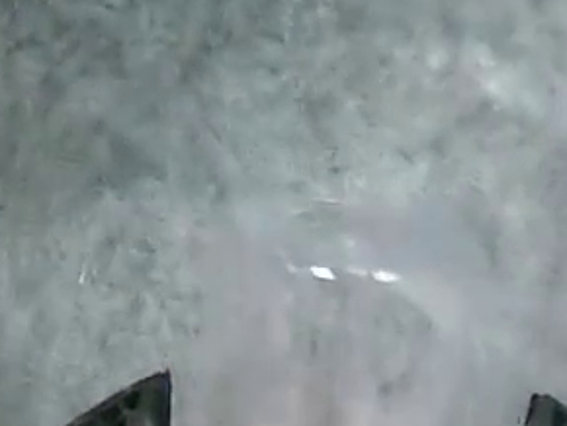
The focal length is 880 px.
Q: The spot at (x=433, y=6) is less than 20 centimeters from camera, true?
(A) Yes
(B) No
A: A
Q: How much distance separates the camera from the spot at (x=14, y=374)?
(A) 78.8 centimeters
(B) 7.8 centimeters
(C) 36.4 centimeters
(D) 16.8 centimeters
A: D
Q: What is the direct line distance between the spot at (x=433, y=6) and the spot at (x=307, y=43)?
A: 2.3 centimeters
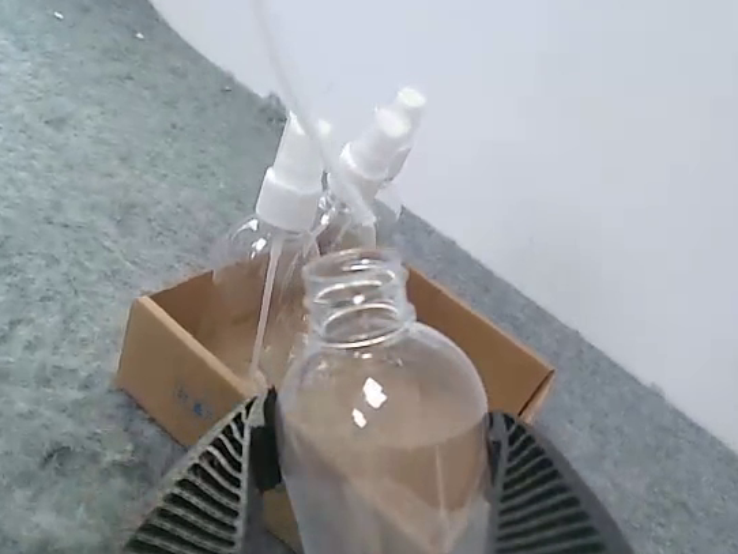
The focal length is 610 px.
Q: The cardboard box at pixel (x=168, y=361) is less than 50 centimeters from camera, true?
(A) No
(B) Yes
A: B
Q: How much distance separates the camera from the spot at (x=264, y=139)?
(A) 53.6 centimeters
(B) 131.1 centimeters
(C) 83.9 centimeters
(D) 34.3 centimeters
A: A
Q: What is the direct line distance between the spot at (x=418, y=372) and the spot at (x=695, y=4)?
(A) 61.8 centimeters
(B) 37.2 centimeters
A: B
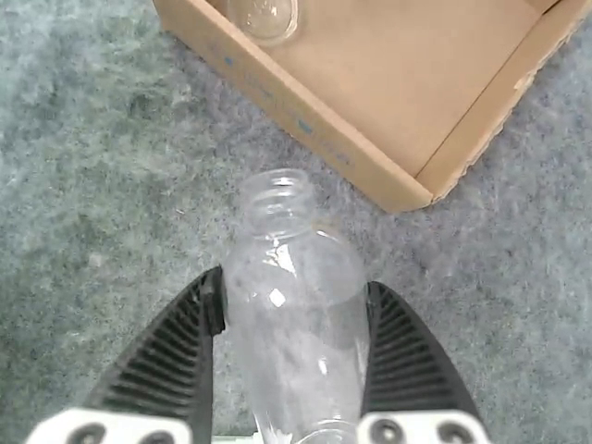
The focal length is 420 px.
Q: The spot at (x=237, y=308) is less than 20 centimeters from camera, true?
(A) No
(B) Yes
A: B
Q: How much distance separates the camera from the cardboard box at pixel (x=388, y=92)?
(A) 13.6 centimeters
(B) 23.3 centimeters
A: B
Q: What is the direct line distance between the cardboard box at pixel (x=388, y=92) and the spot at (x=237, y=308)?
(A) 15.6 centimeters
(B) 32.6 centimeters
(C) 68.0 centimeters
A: A
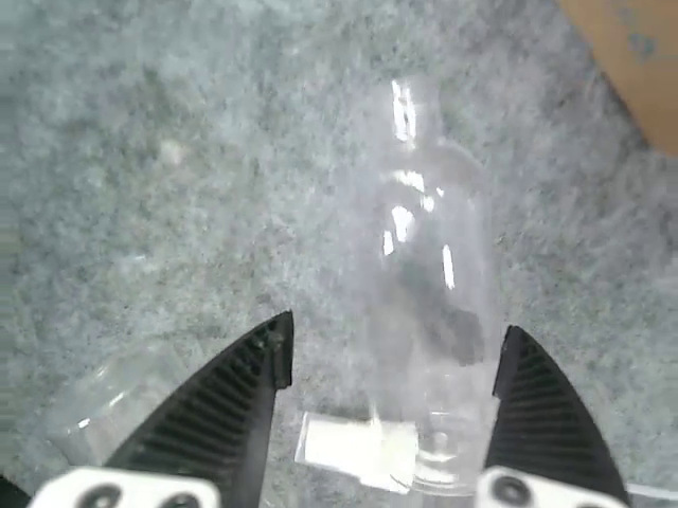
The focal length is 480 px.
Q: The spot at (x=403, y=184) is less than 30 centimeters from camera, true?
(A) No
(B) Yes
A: B
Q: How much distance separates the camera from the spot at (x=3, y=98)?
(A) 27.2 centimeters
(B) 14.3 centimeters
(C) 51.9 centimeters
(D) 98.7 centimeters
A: B
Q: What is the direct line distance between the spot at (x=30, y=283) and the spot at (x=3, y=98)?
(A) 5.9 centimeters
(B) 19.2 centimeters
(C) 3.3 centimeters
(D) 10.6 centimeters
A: A
